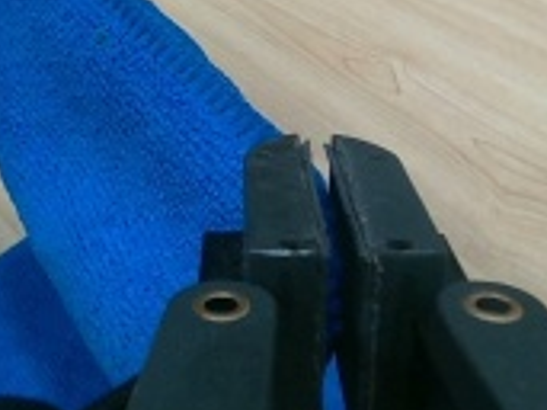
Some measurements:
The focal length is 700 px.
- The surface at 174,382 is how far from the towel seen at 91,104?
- That's roughly 90 mm.
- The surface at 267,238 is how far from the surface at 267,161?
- That's roughly 24 mm.
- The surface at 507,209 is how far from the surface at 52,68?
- That's roughly 169 mm.
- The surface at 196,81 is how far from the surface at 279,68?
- That's roughly 187 mm.
